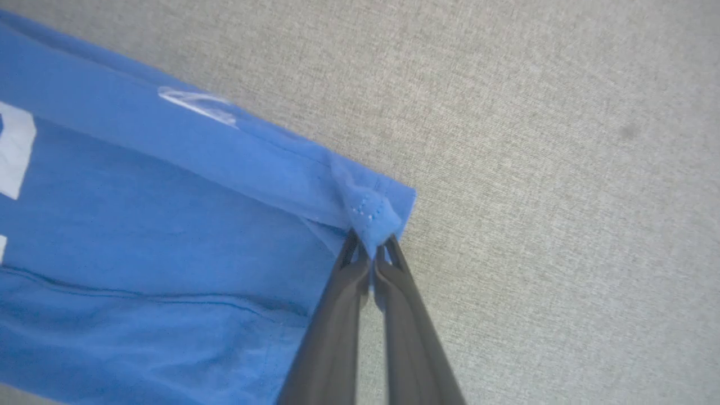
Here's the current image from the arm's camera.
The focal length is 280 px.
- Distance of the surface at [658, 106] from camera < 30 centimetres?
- yes
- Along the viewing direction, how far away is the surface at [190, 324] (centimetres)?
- 12.8 centimetres
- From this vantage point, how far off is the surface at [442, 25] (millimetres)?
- 139 millimetres
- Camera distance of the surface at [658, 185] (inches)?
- 6.0 inches
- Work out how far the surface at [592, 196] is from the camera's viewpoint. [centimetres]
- 14.7 centimetres
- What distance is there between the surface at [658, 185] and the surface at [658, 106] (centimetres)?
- 4.6 centimetres
